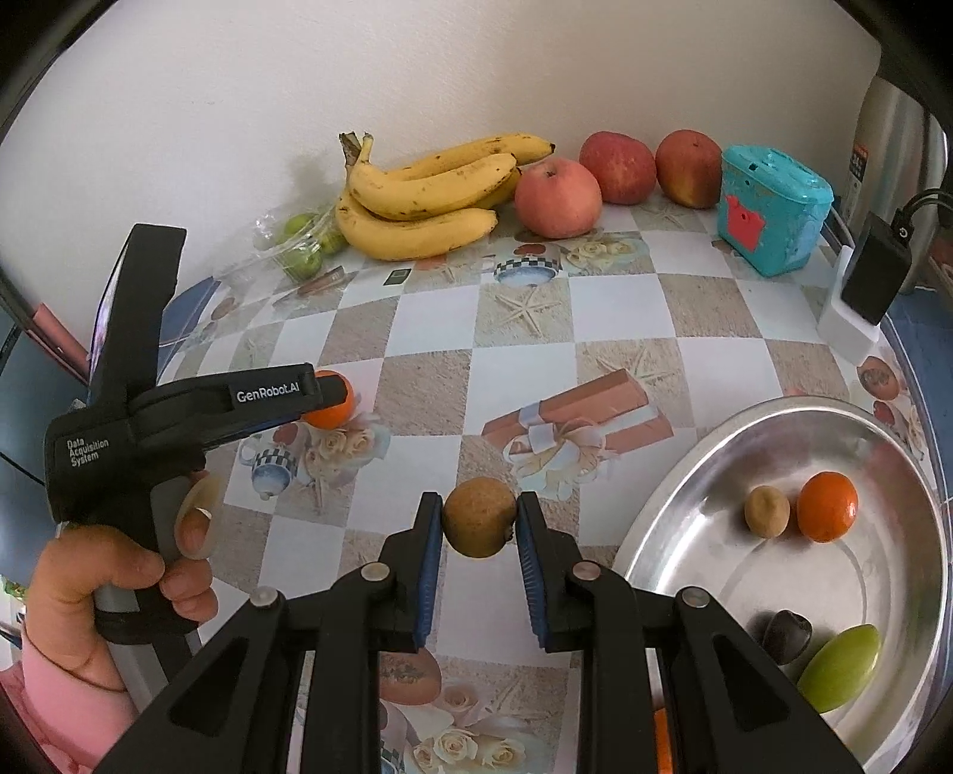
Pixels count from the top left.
[request] If you stood beside the camera facing the same way as the lens, which side is the steel bowl at (726, 463) on, left or right?
1) right 2) left
[reply] 1) right
[request] The steel bowl at (726, 463) sits toward which compass direction, east or west, if this photo was taken with the camera level and looking north?
1) west 2) east
[reply] 2) east
